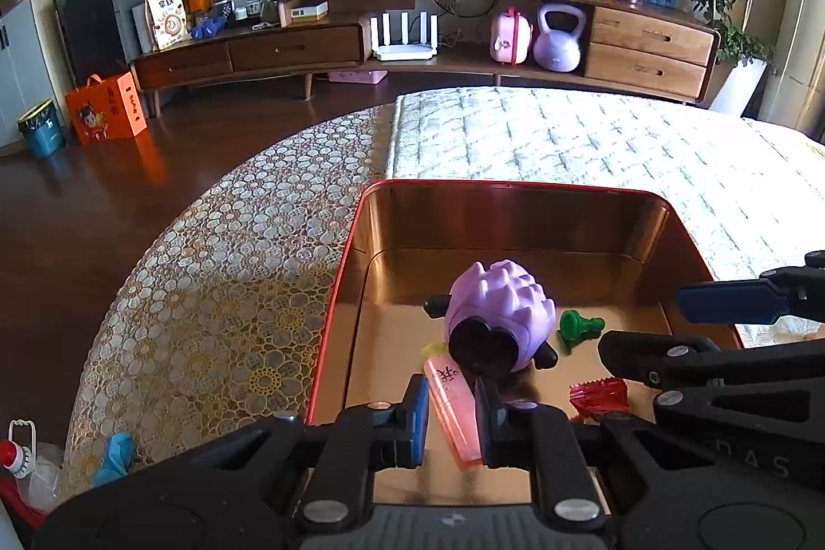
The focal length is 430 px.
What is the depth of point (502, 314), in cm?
18.7
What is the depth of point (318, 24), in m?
1.348
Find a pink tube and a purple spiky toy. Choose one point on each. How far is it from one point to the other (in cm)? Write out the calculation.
Pink tube: pixel (442, 375), depth ~ 19.2 cm
Purple spiky toy: pixel (499, 323), depth ~ 18.8 cm
Gap in the image plane ~ 3.5 cm
Depth gap = 19.2 - 18.8 = 0.4 cm
Total distance = sqrt(gap in the image plane**2 + depth gap**2) = sqrt(3.5**2 + 0.4**2) = 3.5 cm
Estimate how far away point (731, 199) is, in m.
0.352
